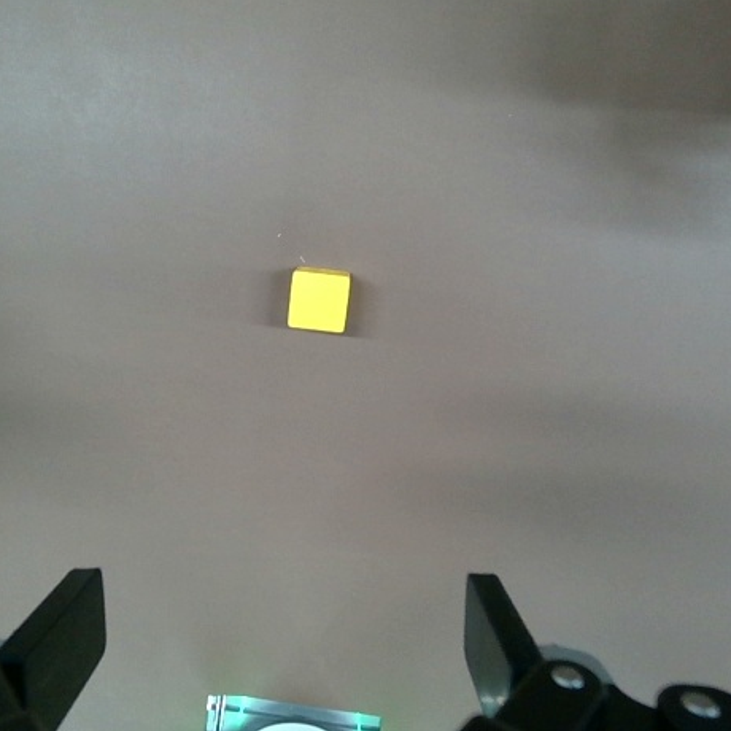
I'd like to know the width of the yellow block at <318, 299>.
roughly 4.9 cm

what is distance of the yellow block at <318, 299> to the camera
roughly 52.9 cm

